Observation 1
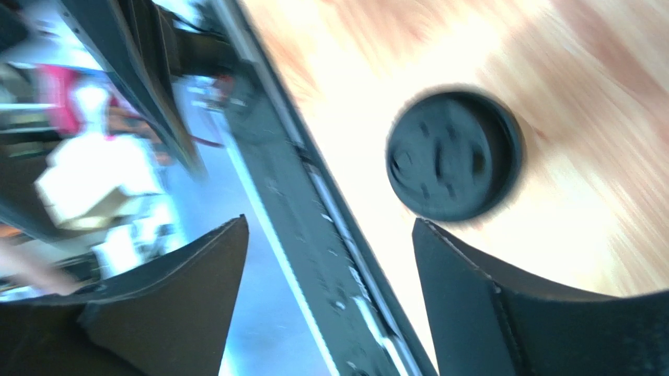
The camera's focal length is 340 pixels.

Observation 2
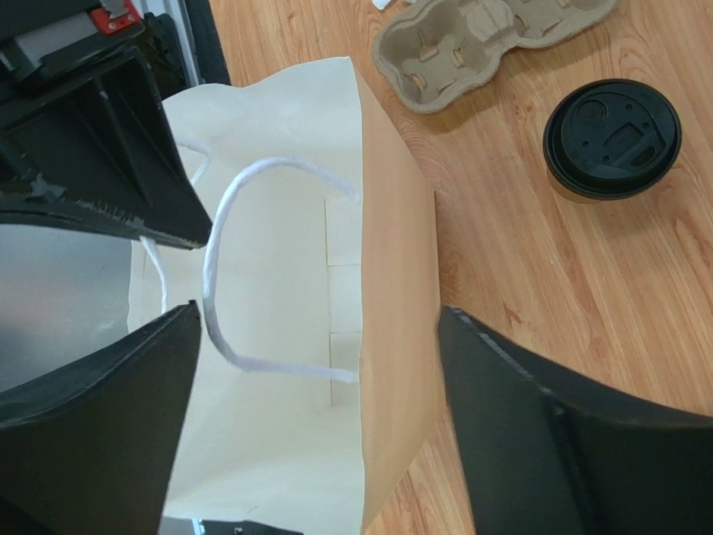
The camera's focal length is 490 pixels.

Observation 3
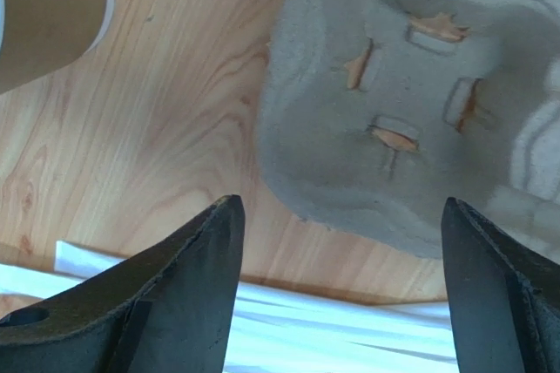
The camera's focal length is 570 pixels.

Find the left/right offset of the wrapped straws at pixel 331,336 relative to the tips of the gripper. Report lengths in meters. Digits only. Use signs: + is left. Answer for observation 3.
+0.006

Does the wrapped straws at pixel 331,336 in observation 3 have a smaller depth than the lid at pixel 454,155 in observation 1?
nope

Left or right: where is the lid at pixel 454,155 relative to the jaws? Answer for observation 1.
right

